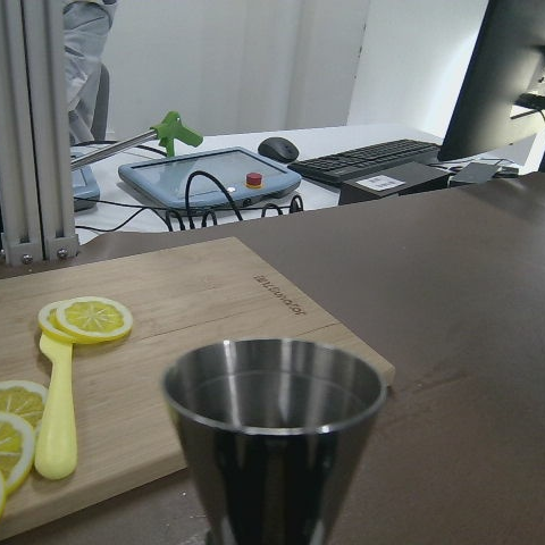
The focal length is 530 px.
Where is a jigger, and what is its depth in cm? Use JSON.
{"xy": [273, 414], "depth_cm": 13.5}
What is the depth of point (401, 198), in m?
0.752
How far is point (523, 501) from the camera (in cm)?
31.2
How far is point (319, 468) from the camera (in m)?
0.118
